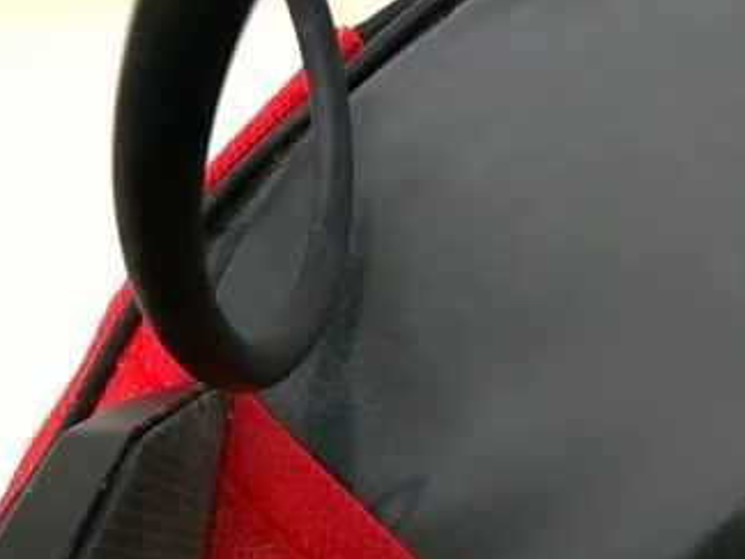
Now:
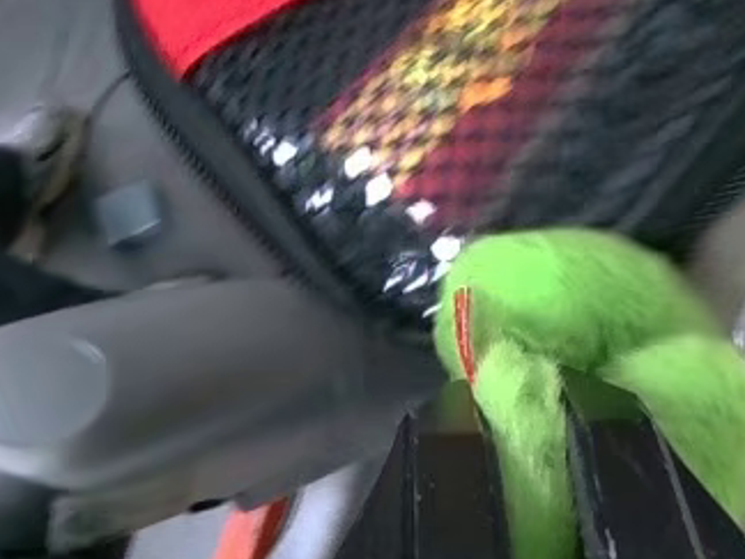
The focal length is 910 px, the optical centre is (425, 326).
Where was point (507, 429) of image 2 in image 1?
moved
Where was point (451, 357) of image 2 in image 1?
moved
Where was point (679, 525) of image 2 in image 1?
on the gripper
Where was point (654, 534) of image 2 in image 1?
on the gripper
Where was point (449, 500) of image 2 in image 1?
on the gripper
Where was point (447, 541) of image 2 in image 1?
on the gripper
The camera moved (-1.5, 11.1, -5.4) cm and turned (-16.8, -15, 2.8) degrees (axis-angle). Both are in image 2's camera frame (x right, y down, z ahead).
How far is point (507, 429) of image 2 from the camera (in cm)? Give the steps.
Same point in image 1: it moved, so can't triangulate
Estimated depth ≈ 8.3 cm
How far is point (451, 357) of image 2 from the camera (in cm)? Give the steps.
Same point in image 1: it moved, so can't triangulate
Estimated depth ≈ 9.7 cm
